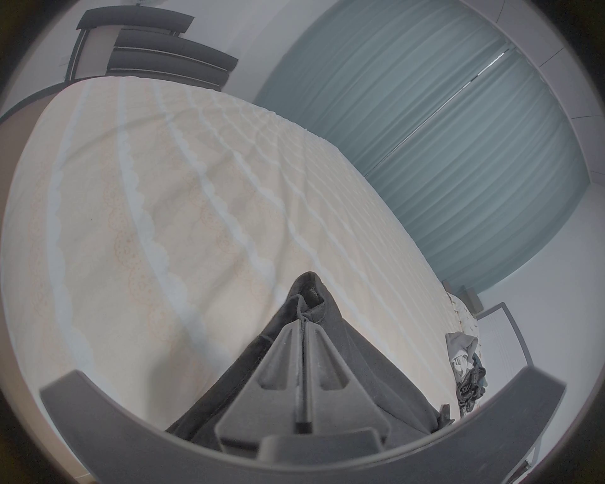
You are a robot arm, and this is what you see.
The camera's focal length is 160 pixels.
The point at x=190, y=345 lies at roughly 82 mm from the camera.
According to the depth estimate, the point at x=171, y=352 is 72 mm from the camera.
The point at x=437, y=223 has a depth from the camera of 1201 mm.
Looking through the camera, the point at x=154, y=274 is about 89 mm away.
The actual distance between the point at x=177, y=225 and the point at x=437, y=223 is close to 1713 mm.
